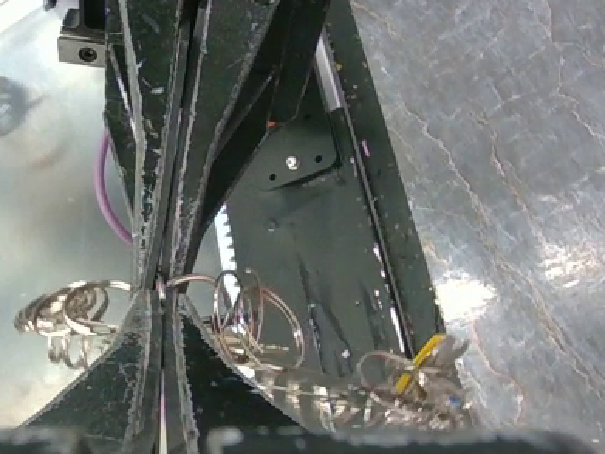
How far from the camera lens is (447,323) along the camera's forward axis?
1.551ft

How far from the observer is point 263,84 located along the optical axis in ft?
0.543

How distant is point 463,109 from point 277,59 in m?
0.369

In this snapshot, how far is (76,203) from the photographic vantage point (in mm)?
645

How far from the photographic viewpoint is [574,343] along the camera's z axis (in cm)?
44.0

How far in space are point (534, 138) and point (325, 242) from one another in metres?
0.159

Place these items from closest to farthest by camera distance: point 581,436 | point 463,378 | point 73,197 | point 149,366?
point 149,366
point 581,436
point 463,378
point 73,197

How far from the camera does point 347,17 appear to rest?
0.577m

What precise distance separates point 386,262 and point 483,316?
3.02 inches

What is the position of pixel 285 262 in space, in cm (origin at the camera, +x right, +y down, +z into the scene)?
(-1.5, 2.8, 52.9)

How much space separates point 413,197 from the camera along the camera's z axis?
0.508 meters

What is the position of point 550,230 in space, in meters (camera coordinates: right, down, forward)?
(0.155, 0.002, 0.465)

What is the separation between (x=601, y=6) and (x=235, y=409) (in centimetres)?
49.0

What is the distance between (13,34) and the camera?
2.534ft

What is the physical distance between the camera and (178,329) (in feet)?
0.383

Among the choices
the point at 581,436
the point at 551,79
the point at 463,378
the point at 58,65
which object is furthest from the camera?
the point at 58,65

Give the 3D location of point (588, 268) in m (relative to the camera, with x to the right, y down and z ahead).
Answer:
(0.172, 0.026, 0.449)

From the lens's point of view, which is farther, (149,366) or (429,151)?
(429,151)

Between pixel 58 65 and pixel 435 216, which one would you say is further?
pixel 58 65

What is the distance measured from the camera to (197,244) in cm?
16.1

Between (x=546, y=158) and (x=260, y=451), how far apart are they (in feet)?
1.561

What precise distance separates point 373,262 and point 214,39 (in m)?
0.366
